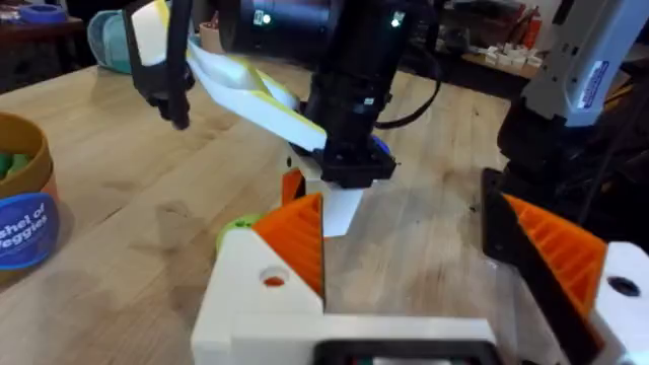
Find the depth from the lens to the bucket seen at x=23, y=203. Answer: Looks like 10.6 inches.
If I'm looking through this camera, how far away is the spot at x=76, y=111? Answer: Estimated at 21.1 inches.
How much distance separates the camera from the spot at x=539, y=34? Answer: I'd estimate 75.3 inches.
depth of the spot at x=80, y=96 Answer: Somewhere near 22.5 inches.
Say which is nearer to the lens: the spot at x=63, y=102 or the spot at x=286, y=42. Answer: The spot at x=286, y=42 is nearer.
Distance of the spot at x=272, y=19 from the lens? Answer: Estimated at 8.5 inches.
